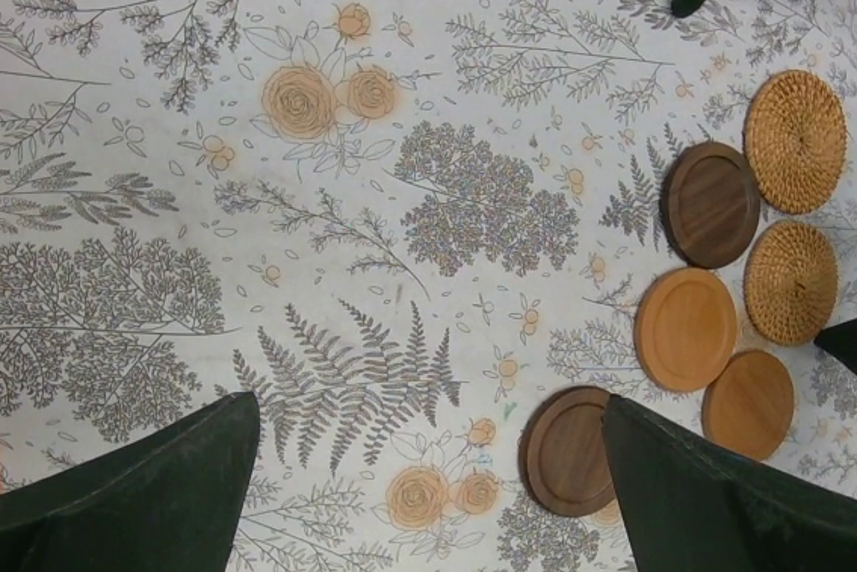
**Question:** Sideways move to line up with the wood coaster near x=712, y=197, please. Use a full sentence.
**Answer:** The arm's lateral step to align the jaws with the wood coaster near x=712, y=197 is 197 mm to the right.

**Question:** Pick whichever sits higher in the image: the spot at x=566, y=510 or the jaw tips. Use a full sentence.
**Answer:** In the image, the jaw tips appear higher than the spot at x=566, y=510.

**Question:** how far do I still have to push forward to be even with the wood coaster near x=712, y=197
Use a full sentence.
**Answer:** Looking down the gripper's axis, the fingertips are behind the wood coaster near x=712, y=197 by 267 mm.

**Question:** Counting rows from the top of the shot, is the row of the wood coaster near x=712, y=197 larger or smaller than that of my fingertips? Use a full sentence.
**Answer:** The row number is smaller for the wood coaster near x=712, y=197.

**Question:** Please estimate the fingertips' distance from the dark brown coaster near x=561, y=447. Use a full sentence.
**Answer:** The separation between the fingertips and the dark brown coaster near x=561, y=447 measures 264 mm.

